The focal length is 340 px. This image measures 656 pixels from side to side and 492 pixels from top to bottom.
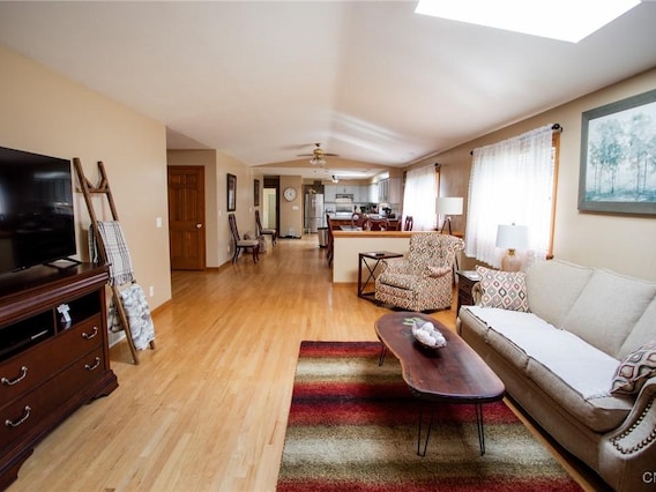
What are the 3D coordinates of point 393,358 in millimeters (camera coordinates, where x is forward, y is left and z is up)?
(3084, -577, -1001)

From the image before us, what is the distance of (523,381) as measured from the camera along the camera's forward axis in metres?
2.24

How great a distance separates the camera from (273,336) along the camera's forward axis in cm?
357

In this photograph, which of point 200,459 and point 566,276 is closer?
point 200,459

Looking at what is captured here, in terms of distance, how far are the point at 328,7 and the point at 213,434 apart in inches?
109

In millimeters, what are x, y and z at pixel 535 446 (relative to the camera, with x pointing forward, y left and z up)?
(1996, -1180, -1142)

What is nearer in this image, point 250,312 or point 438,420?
point 438,420

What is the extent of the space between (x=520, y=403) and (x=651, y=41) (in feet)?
7.79

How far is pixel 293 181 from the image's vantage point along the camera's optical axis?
1243 centimetres

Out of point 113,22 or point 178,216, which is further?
point 178,216

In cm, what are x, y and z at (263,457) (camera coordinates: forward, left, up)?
(189, 35, -116)

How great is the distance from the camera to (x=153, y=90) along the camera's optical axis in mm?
3222

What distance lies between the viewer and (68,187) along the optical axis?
243 cm

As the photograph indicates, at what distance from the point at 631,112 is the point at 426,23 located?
166 centimetres

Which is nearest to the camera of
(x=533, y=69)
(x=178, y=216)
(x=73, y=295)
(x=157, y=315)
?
(x=73, y=295)

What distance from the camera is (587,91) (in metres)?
2.96

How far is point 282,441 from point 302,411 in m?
0.29

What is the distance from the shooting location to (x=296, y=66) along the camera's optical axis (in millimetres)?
3175

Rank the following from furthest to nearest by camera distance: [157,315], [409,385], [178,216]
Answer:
[178,216] → [157,315] → [409,385]

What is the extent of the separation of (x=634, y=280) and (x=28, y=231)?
3.83 meters

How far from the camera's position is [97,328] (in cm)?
240

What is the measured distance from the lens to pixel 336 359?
304 cm

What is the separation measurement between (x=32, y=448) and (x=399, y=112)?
14.8 ft
